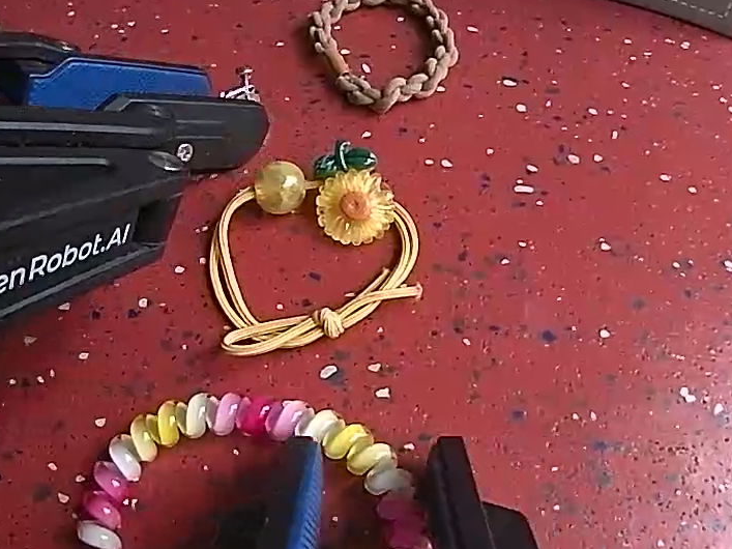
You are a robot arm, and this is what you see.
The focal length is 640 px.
is the sunflower charm @ [355, 202] over 2 inches wide
(yes/no)
No.

